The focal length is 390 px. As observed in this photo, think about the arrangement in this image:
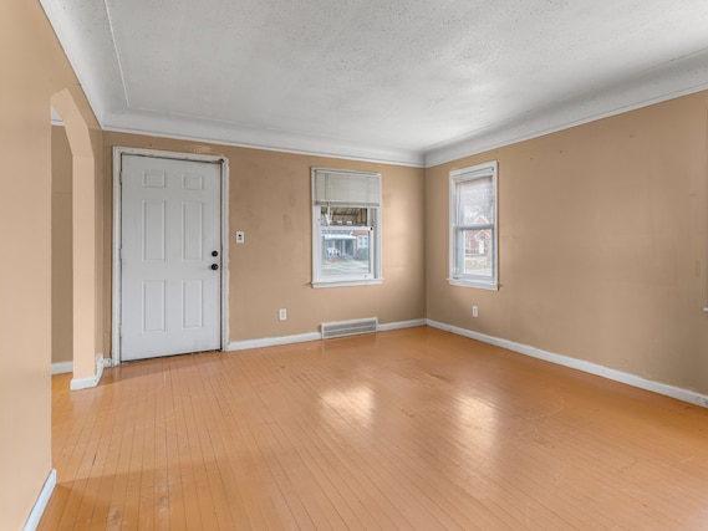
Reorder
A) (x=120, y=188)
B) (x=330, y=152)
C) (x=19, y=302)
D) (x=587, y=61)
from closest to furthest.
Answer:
(x=19, y=302)
(x=587, y=61)
(x=120, y=188)
(x=330, y=152)

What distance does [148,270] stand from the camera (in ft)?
14.0

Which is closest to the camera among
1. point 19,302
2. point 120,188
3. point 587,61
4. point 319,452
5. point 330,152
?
point 19,302

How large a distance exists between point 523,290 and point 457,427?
2225 millimetres

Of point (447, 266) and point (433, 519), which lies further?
point (447, 266)

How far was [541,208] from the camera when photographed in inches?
161

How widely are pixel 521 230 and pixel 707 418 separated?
7.56 ft

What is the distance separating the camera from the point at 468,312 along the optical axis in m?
5.09

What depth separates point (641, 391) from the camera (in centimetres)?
318

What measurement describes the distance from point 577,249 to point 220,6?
354 cm

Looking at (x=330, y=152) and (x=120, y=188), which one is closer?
(x=120, y=188)

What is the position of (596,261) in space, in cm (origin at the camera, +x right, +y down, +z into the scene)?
(227, -3, 358)

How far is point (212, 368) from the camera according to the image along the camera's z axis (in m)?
4.00

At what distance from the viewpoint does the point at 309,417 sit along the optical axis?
285 cm

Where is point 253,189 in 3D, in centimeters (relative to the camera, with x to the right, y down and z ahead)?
(-118, -89, 470)

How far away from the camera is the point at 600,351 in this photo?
356cm

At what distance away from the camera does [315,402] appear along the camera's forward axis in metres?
3.13

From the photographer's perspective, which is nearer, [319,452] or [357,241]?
[319,452]

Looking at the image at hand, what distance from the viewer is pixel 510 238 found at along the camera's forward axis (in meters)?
4.47

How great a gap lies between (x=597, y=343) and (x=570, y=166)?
1.73m

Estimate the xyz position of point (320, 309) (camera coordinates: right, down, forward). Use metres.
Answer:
(-0.43, 0.57, 5.14)

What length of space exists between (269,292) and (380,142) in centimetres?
239

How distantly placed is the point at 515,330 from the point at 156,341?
13.0 feet
